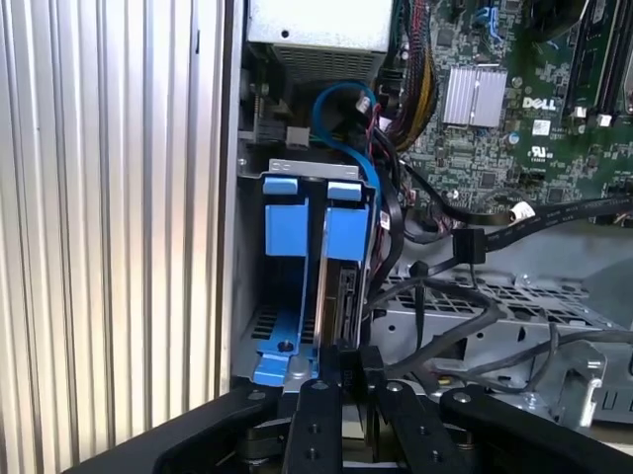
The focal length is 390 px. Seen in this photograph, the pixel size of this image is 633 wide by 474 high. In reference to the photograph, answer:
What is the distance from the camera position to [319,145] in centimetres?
25.3

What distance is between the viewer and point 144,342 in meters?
0.381

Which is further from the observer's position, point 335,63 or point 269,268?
point 269,268

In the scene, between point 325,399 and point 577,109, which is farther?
point 577,109

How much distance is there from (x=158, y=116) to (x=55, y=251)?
0.163 meters

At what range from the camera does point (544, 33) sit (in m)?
0.257

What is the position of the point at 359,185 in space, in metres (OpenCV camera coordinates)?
(0.021, -0.028, 0.193)

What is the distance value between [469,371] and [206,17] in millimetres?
341

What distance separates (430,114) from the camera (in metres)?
0.248

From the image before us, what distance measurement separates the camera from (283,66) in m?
0.211

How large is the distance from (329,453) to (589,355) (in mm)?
198

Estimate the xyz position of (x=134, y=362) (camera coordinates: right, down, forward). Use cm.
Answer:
(-18.2, 12.1, 38.5)

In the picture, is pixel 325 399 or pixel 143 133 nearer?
pixel 325 399

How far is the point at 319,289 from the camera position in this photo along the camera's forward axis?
212 millimetres

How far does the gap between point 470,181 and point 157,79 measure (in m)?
0.277

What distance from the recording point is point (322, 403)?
0.102 metres

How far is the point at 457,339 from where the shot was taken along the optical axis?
0.258 m

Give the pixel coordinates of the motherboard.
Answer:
(495, 159)
